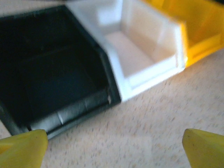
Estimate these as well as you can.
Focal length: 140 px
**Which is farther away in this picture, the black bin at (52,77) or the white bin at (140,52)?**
the white bin

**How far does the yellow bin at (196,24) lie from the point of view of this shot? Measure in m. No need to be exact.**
approximately 0.28 metres

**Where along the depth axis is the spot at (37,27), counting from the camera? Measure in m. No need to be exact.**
approximately 0.22 metres

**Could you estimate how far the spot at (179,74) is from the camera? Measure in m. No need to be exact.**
approximately 0.25 metres

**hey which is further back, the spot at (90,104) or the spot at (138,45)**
the spot at (138,45)

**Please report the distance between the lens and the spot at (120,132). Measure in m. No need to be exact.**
approximately 0.18 metres

